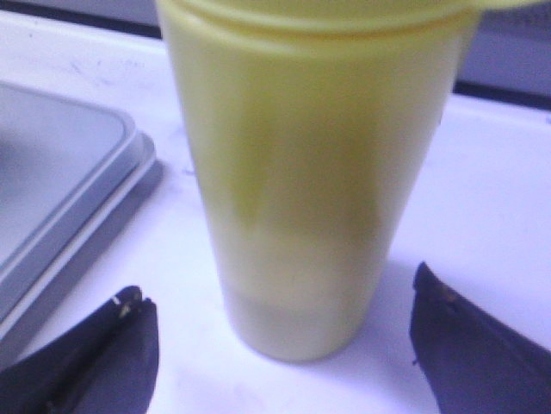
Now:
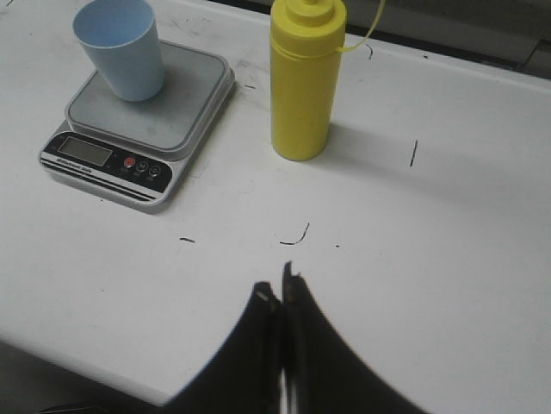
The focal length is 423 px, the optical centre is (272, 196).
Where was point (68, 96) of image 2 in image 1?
out of view
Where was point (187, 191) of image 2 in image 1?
out of view
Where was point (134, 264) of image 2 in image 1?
out of view
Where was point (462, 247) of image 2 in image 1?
out of view
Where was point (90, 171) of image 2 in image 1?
out of view
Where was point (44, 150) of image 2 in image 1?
out of view
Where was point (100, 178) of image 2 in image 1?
out of view
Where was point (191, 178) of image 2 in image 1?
out of view
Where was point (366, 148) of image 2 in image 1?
hidden
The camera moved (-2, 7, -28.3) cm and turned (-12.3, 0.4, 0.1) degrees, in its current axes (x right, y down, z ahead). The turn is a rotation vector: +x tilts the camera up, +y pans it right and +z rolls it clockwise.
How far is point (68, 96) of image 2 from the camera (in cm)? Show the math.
In image 1: out of view, so can't triangulate
Depth by eye: about 51.2 cm
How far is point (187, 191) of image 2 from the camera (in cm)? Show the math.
In image 1: out of view, so can't triangulate
Depth by eye: about 44.4 cm
